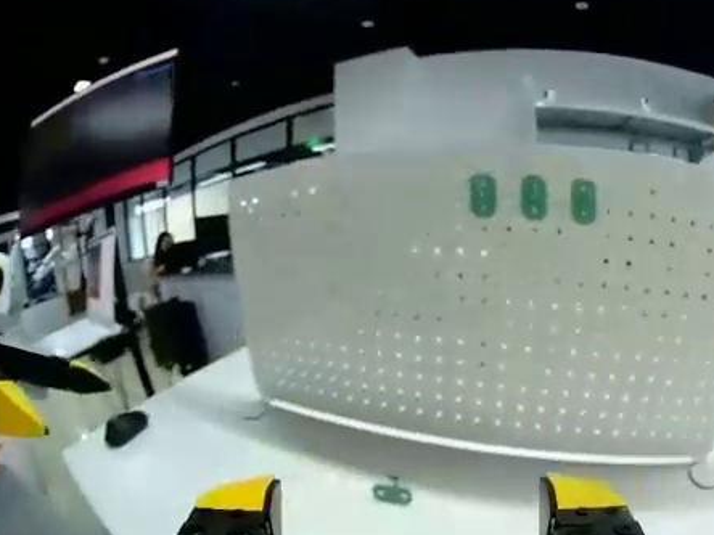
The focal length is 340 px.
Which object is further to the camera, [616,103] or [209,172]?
[209,172]

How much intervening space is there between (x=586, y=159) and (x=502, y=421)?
316 mm

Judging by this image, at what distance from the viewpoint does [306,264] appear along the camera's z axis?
44.7 centimetres

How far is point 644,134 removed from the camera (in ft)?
5.862

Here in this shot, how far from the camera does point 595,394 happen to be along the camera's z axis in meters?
0.293

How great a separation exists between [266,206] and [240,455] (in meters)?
0.348

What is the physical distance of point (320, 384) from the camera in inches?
18.74

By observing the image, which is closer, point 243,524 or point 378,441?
point 243,524

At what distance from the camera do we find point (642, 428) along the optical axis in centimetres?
26.3

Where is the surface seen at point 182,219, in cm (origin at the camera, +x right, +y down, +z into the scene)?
(-286.8, -87.5, 505.3)

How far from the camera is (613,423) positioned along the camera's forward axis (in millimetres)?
283

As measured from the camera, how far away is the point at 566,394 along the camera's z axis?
1.019 feet

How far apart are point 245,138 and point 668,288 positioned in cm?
500.0

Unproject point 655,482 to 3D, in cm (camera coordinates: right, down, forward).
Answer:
(34.9, 24.4, 22.3)

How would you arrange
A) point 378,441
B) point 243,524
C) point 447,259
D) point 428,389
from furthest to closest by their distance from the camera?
point 378,441, point 428,389, point 447,259, point 243,524

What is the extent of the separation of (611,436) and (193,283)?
2.843 m

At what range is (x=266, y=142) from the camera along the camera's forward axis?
430.3 cm

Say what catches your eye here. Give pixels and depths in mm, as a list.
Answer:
- perforated mounting plate (502, 310): 336 mm
